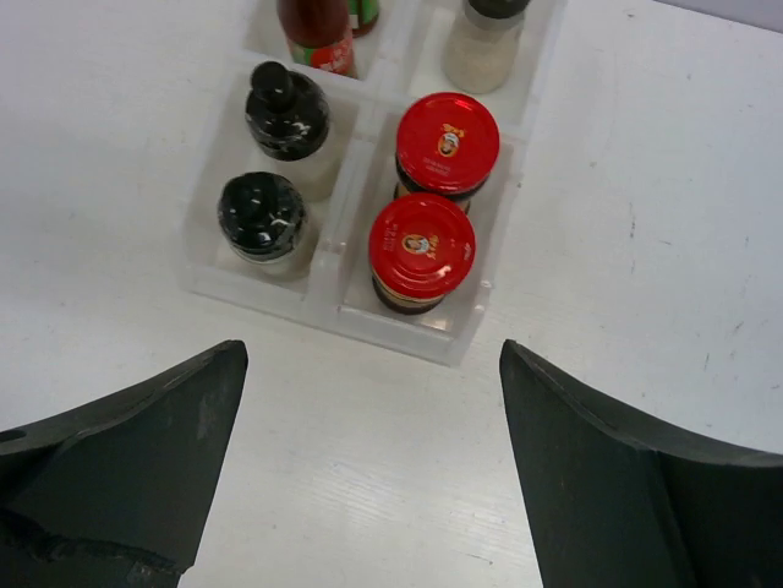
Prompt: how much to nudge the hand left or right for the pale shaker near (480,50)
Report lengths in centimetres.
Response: right by 7.7

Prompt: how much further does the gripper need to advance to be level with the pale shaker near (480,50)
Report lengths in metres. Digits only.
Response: 0.325

